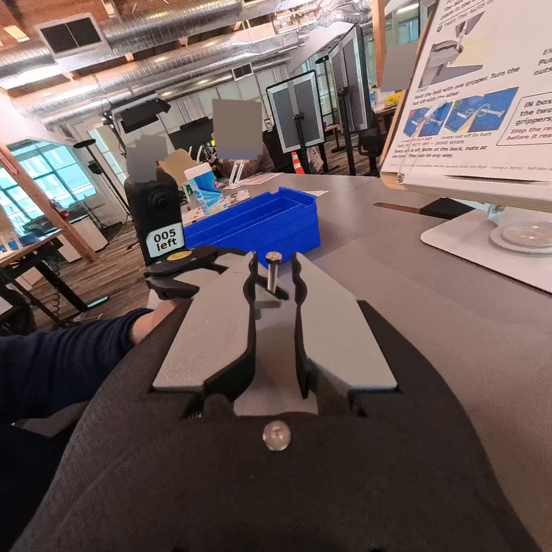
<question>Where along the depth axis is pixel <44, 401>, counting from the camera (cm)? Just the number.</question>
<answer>31.5</answer>
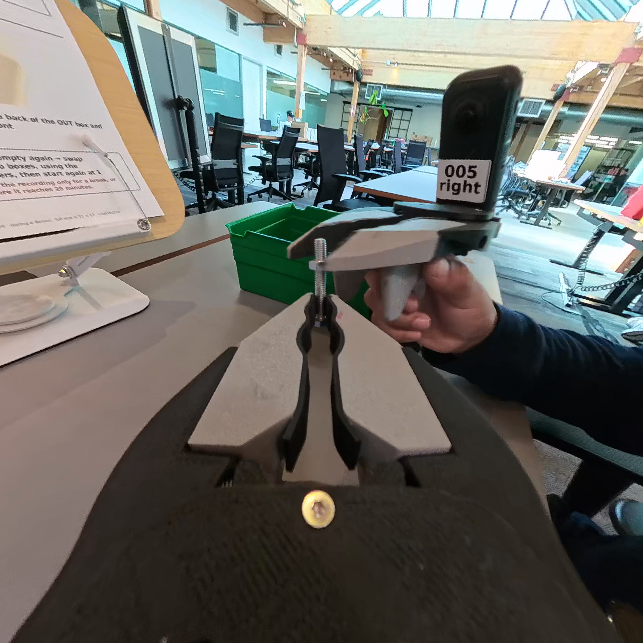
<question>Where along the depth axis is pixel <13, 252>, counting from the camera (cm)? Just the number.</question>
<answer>20.7</answer>
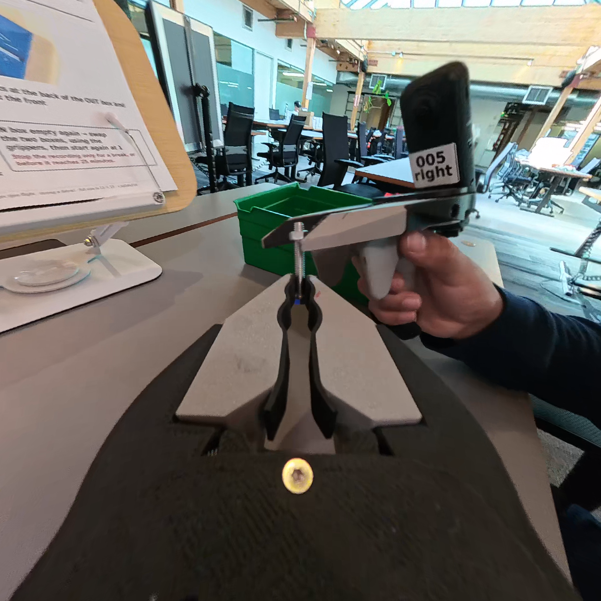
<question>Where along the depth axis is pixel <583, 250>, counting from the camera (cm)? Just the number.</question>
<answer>279.2</answer>
